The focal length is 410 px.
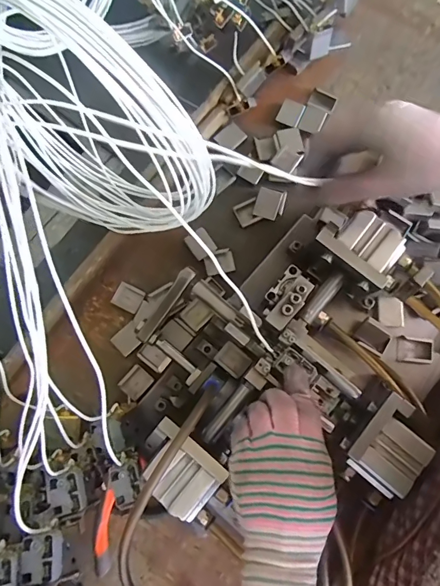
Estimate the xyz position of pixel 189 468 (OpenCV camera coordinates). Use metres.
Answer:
(-0.025, 0.145, 0.340)

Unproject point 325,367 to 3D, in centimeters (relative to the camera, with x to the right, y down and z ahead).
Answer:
(9.4, 6.6, 36.7)

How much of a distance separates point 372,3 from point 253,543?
62.2 centimetres

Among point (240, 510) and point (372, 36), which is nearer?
point (240, 510)

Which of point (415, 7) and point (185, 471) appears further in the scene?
point (415, 7)

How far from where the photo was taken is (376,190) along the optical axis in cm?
33.0

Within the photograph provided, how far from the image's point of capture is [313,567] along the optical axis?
0.992ft

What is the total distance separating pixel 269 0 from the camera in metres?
0.499

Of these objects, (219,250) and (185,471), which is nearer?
(185,471)

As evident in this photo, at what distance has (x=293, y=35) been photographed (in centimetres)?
48.7

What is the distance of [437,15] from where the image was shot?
527mm

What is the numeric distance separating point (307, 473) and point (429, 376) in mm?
220

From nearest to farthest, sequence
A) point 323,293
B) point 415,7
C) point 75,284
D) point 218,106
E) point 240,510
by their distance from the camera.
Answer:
point 240,510 → point 323,293 → point 75,284 → point 218,106 → point 415,7

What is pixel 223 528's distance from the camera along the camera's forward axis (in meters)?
0.355

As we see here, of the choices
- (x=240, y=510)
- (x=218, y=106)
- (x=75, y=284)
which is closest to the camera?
(x=240, y=510)

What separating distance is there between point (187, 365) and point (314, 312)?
13.3cm

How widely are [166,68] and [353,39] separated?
23.3 cm

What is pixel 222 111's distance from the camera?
0.472 m

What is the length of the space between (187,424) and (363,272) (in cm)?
20.2

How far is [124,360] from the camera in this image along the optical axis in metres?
0.442

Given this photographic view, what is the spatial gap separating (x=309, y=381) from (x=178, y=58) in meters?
0.411

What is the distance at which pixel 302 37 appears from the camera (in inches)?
18.89

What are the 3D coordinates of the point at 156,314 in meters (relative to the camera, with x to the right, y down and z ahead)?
(-0.061, 0.021, 0.398)
